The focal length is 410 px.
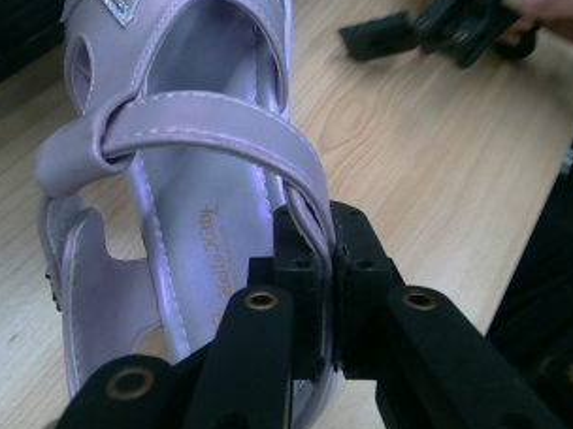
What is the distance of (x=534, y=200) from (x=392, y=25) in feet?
0.478

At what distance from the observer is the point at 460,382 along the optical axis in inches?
2.15

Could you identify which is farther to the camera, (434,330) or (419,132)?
(419,132)

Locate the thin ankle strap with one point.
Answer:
(251,128)

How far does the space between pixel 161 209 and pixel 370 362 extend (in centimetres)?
6.6

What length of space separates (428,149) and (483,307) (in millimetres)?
97

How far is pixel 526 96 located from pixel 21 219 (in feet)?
1.052

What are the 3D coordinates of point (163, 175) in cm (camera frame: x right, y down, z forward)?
(-3.4, -1.0, 11.0)

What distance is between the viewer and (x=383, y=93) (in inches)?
9.99

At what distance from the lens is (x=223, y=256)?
0.382ft

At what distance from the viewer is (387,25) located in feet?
0.740

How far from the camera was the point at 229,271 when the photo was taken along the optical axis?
0.117 metres

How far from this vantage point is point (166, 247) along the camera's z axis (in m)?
0.113

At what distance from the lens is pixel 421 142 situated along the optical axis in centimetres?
25.2

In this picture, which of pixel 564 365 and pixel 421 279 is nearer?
pixel 564 365

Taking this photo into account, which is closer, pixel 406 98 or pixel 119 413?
pixel 119 413

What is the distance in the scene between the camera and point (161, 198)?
4.36 inches

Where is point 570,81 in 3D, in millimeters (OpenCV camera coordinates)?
(215, -101, 314)
